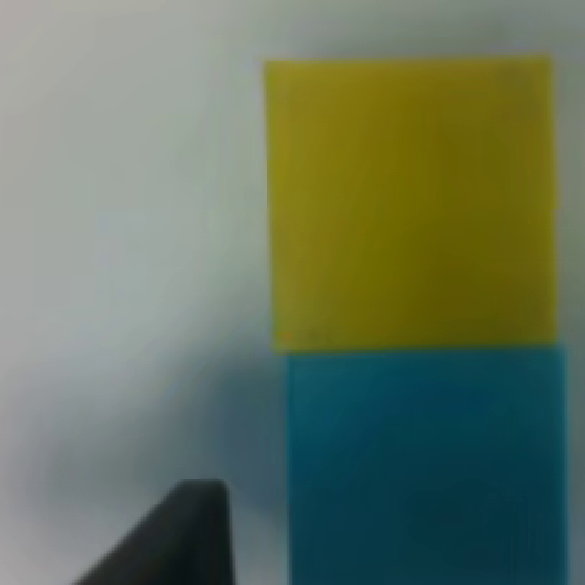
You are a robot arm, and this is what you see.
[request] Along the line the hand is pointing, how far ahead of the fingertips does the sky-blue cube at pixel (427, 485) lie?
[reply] 0.7 cm
